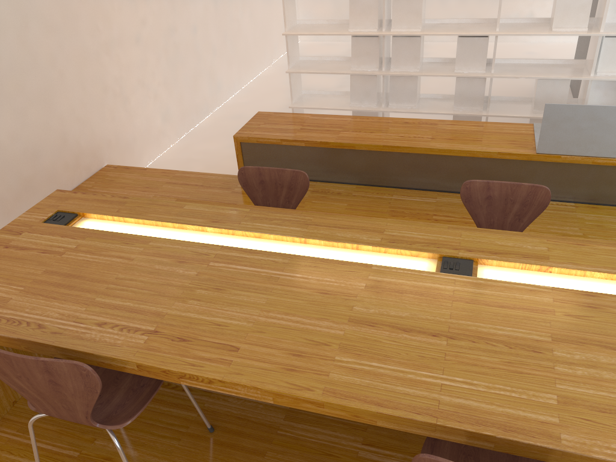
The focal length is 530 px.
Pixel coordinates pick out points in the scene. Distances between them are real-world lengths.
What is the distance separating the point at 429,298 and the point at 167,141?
4.51m

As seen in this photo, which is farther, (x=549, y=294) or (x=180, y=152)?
(x=180, y=152)

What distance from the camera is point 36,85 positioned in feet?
12.4

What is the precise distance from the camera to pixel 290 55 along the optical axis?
4.86 meters

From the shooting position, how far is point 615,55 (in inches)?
161

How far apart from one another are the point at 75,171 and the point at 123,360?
10.9ft

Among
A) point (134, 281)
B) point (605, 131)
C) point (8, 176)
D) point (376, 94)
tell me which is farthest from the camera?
point (376, 94)

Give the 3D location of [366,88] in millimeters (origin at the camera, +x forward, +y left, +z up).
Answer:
(4804, -528, 1281)

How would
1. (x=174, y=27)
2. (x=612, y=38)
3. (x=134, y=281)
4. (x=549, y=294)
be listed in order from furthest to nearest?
1. (x=174, y=27)
2. (x=612, y=38)
3. (x=134, y=281)
4. (x=549, y=294)

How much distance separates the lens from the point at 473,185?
2461 millimetres

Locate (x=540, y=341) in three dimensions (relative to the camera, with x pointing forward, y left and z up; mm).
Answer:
(1289, -562, -268)

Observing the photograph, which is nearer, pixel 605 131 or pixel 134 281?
pixel 134 281

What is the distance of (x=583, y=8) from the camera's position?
3.97 m

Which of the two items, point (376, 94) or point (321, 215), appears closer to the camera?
point (321, 215)

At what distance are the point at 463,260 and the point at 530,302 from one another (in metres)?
0.24

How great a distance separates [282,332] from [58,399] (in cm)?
58

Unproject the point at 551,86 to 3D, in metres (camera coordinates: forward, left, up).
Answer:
(4.34, -1.98, 1.17)

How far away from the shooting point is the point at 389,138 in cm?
380

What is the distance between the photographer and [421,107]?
4735 millimetres

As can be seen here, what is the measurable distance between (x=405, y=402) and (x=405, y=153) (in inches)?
108

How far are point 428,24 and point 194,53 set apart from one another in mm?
2560

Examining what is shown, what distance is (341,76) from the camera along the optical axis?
23.5 ft

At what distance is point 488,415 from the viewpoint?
1.12 metres
